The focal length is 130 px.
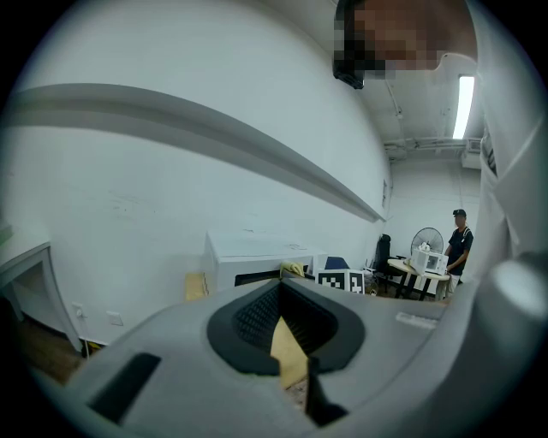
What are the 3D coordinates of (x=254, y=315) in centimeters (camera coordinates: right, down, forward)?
(-1.5, 6.6, 7.4)

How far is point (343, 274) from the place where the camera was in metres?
0.205

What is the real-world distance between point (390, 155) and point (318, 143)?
3121 millimetres

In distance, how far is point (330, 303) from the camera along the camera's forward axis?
6.8 cm

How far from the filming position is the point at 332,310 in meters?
0.061

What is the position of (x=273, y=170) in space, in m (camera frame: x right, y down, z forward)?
(-0.022, -0.299, 0.806)

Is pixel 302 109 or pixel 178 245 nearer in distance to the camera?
pixel 178 245

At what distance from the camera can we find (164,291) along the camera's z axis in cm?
49.0

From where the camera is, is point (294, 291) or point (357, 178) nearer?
point (294, 291)

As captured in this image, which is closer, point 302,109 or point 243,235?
point 243,235

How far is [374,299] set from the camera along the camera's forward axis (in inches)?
2.45

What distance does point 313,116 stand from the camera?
751 millimetres

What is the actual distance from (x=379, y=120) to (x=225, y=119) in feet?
8.718

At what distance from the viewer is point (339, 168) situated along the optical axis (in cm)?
98.2

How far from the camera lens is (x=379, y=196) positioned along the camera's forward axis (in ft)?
6.343

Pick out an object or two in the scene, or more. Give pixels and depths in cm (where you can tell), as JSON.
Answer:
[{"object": "person", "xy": [458, 244]}, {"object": "fan", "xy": [428, 239]}, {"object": "microwave", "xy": [258, 256], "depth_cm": 34.7}]

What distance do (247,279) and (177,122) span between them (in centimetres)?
75.0

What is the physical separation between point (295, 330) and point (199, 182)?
0.674m
